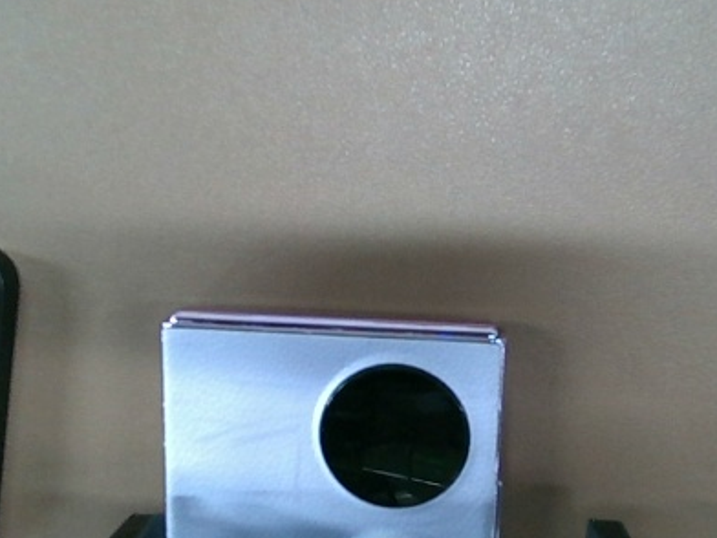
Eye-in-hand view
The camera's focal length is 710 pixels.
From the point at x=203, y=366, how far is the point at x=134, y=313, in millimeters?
29 mm
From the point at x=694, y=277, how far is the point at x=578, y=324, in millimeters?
27 mm
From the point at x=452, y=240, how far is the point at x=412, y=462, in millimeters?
49 mm
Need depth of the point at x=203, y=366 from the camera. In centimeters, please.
15.6 cm
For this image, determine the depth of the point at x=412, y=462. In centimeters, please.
15.2 cm
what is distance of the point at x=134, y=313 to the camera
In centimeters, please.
17.4 cm
